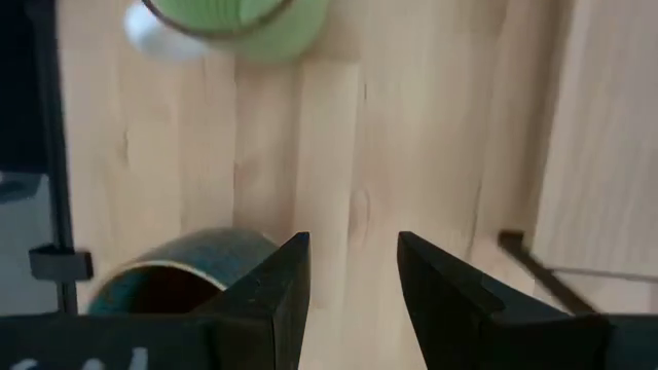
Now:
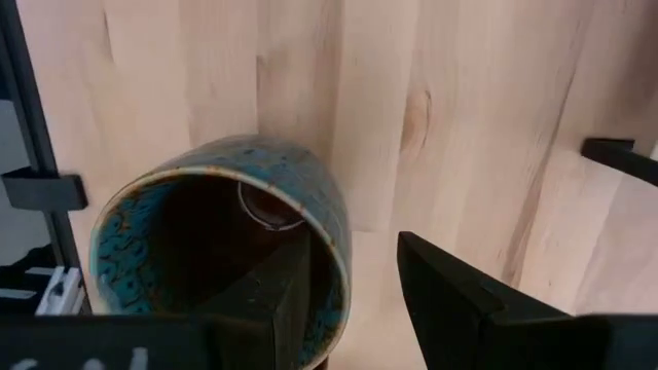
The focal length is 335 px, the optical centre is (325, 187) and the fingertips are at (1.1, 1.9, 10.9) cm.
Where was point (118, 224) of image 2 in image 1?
[104, 298]
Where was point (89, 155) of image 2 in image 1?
[100, 236]
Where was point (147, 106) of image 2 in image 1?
[149, 199]
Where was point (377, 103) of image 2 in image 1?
[327, 201]
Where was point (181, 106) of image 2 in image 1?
[175, 201]
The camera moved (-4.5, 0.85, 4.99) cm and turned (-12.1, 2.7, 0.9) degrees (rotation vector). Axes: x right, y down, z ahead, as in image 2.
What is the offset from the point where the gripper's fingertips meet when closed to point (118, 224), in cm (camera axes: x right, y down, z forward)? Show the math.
In image 1: (104, 298)
Lens distortion: small, but the shift is too small to rely on once the turn is undone
Estimated depth: about 13.5 cm
Right of the camera = (x - centre x) * depth / focal length = (118 - 325) * 13.5 / 335 = -8.3 cm
Down from the camera = (y - centre y) * depth / focal length = (224 - 187) * 13.5 / 335 = 1.5 cm
Offset = (right, down, depth) - fingertips = (-8.3, 1.5, 13.5) - (1.1, 1.9, 10.9) = (-9.4, -0.4, 2.6) cm
If I closed now, would that point be between the fingertips? no
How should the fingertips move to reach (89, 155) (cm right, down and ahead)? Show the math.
In image 1: (100, 236)
Lens distortion: small, but the shift is too small to rely on once the turn is undone
Estimated depth: about 24.7 cm
Right of the camera: about -17.6 cm
Down from the camera: about -2.4 cm
Offset = (right, down, depth) - fingertips = (-17.6, -2.4, 24.7) - (1.1, 1.9, 10.9) = (-18.7, -4.3, 13.8) cm
If I closed now, would that point be between the fingertips? no
